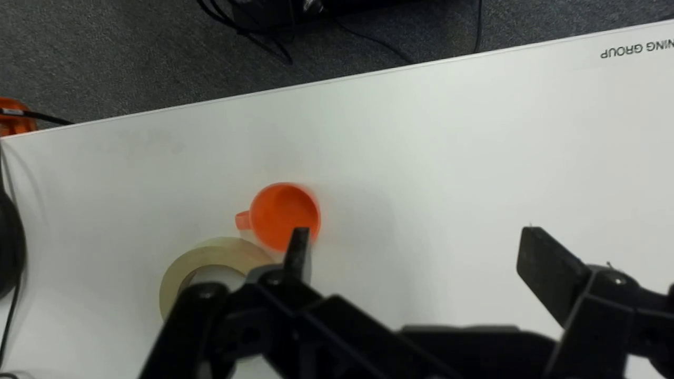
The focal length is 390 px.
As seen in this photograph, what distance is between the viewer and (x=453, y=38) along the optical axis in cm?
101.2

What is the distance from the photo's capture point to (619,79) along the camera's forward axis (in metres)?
0.300

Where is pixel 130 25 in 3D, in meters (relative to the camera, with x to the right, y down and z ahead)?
(-0.593, -0.473, 1.106)

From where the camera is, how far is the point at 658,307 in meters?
0.111

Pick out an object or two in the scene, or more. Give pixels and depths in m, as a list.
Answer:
- cup (279, 210): 0.335 m

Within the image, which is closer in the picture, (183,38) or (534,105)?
(534,105)

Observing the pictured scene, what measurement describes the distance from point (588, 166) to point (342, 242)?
8.43 inches

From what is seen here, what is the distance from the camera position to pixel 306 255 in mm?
134

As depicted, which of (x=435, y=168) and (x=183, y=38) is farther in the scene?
(x=183, y=38)

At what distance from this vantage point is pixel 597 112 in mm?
306

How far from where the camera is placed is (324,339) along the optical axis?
0.087 m

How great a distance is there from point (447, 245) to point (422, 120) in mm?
111

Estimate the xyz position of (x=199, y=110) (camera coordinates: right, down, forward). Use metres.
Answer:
(-0.121, -0.069, 0.336)

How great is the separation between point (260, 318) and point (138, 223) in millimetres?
304

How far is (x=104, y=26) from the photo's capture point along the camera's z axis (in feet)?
3.658

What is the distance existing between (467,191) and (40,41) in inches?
53.35

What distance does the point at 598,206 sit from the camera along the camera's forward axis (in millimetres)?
320

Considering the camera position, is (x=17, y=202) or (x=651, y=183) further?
(x=17, y=202)
